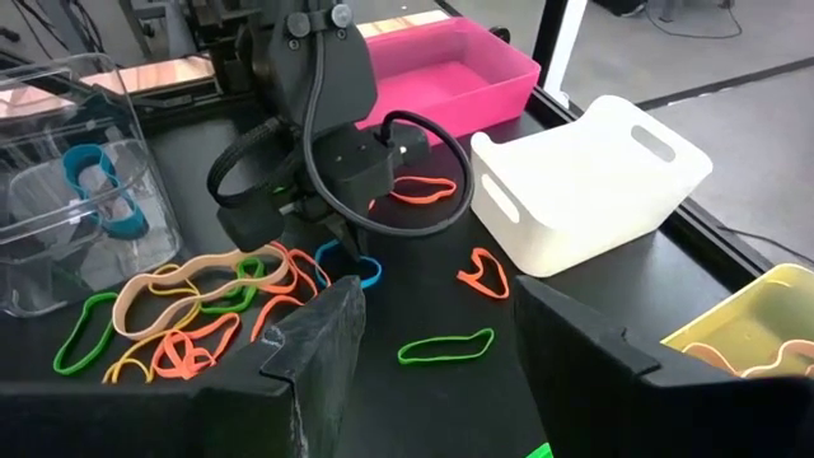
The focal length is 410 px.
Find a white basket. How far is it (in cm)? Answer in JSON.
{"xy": [578, 190], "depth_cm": 45.6}
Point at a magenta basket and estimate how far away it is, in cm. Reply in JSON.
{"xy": [455, 76], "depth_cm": 62.2}
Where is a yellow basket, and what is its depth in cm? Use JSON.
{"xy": [765, 317], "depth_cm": 34.2}
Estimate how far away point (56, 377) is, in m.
0.32
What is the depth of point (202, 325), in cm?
35.2
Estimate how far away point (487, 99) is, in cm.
50.5
